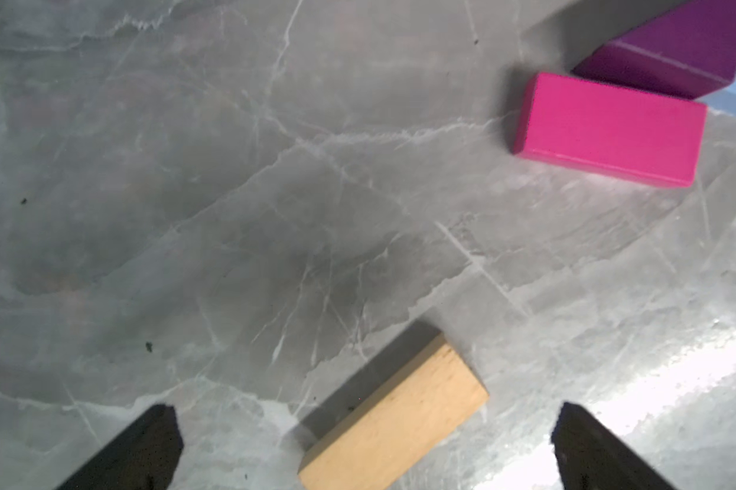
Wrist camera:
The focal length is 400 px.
In 3D, how far are the fingertips from the tan brick located at (394, 432)?
(a) 6.4 cm
(b) 9.9 cm
a
